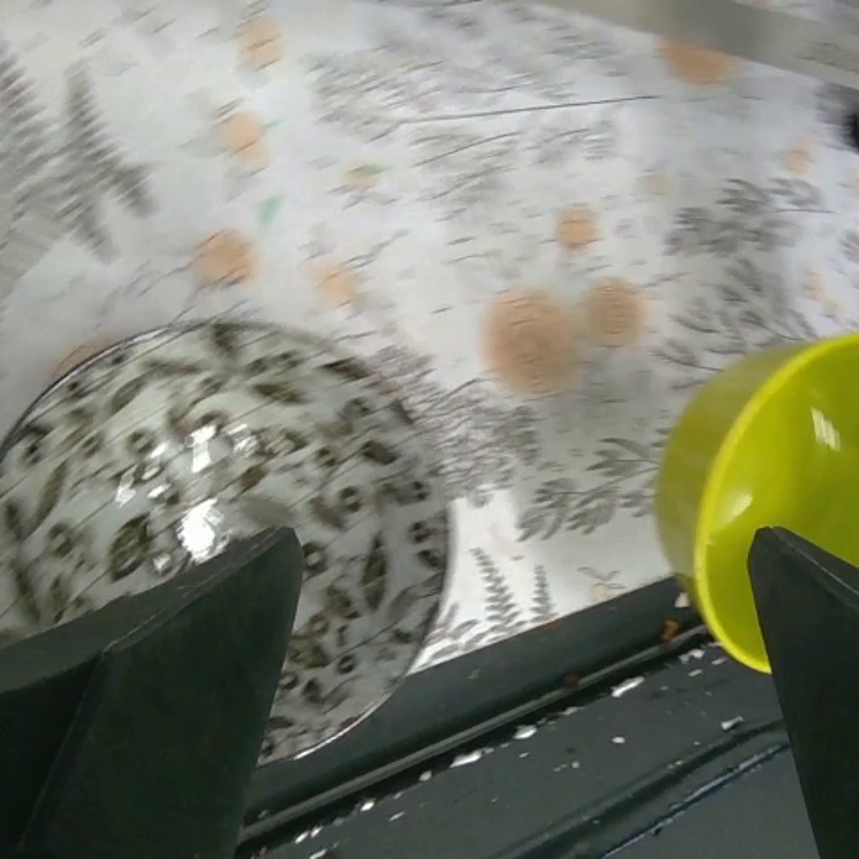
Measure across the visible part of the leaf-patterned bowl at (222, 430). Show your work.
True span ≈ 11.5 cm
Opposite edges: (14, 431), (434, 613)
Span in pixels = √((434 - 14)² + (613 - 431)²) = 458 px
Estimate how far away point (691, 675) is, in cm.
33.2
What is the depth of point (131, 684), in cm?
8.6
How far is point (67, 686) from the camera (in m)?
0.074
